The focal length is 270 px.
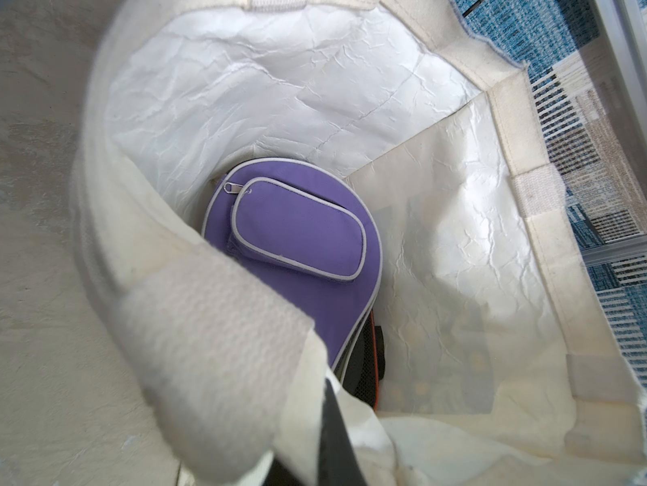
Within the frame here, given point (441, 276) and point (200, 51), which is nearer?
point (200, 51)

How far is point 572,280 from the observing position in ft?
0.751

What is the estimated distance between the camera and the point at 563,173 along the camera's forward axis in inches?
22.02

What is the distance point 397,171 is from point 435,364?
0.210 meters

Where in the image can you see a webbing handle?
(212,337)

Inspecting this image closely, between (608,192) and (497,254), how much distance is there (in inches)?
21.43

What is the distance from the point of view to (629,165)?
518mm

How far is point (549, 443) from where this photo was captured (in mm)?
202

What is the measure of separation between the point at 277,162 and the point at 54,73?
23.9 centimetres

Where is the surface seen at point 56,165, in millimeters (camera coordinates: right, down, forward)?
(-250, -68, 248)

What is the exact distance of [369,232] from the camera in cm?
34.9

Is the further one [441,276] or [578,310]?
[441,276]

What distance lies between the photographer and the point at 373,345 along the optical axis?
13.80 inches

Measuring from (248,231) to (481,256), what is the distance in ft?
0.758

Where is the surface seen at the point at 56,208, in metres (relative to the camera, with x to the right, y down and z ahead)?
(-0.240, -0.029, 0.239)

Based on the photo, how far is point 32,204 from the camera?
22.9cm

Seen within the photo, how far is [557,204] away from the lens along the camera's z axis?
0.233 m

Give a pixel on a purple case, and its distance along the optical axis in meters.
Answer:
[296,236], 0.291 meters

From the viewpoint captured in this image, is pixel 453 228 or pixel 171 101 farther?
pixel 453 228
